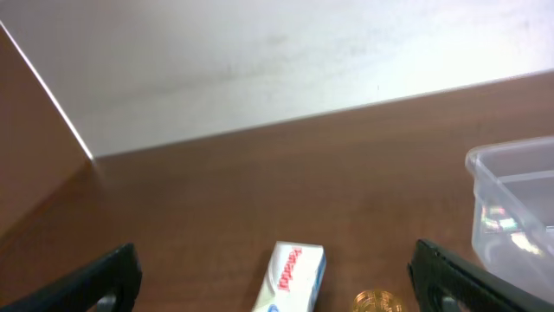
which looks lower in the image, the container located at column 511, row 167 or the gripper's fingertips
The gripper's fingertips are lower in the image.
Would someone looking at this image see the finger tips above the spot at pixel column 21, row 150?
No.
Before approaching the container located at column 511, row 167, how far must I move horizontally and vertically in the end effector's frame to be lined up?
It's 0.194 meters right and 0.038 meters down.
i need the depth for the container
It's about 0.231 meters away.
